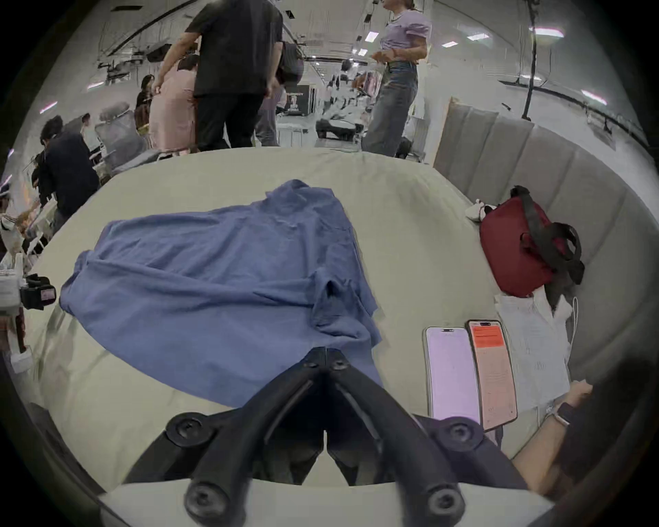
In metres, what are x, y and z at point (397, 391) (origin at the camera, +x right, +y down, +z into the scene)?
(0.073, 0.138, 0.174)

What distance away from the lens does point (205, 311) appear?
0.21 meters

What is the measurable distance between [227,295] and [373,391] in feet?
0.71

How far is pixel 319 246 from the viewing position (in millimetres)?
304

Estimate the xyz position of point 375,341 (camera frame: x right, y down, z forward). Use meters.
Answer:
(0.053, 0.090, 0.213)

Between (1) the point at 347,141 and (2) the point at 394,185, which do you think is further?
(1) the point at 347,141

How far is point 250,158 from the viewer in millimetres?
624

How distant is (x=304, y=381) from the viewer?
7.5 centimetres

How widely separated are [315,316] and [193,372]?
0.520ft

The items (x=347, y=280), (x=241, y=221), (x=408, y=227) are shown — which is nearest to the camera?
(x=347, y=280)

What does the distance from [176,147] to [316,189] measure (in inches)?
51.75

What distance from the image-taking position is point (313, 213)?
14.00 inches

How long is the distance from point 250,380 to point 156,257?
0.28 meters

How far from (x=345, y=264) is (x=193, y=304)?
22.2cm

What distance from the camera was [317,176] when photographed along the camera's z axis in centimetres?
52.3

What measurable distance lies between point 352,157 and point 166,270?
28.27 inches

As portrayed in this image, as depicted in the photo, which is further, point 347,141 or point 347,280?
point 347,141

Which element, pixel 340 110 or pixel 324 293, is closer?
pixel 324 293

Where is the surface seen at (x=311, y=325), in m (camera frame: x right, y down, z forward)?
(-0.021, 0.070, 0.215)

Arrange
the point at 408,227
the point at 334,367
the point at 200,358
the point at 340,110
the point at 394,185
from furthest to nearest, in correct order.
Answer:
1. the point at 340,110
2. the point at 394,185
3. the point at 408,227
4. the point at 200,358
5. the point at 334,367

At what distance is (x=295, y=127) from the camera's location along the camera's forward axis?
156.2 centimetres

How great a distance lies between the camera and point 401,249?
13.01 inches

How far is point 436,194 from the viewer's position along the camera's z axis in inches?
20.95
